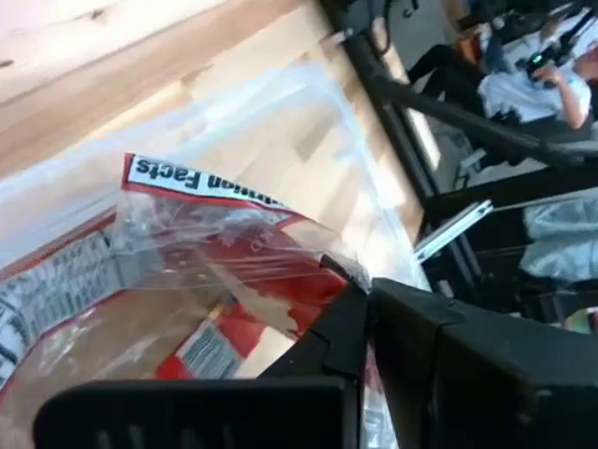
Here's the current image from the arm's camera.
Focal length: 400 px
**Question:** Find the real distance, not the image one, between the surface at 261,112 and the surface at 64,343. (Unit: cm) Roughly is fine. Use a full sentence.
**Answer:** The real-world distance between the surface at 261,112 and the surface at 64,343 is approximately 27 cm.

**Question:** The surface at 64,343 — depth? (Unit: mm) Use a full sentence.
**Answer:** From where the picture was taken, the surface at 64,343 is about 215 mm away.

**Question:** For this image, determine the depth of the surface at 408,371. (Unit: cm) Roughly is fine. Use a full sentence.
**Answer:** The surface at 408,371 appears at a camera distance of 6 cm.

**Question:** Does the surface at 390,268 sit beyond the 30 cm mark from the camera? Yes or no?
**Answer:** Yes.

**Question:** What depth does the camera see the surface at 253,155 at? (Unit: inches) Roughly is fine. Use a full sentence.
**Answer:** The depth of the surface at 253,155 is 15 in.

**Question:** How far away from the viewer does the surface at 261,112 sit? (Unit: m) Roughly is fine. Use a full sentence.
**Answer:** The depth of the surface at 261,112 is 0.41 m.

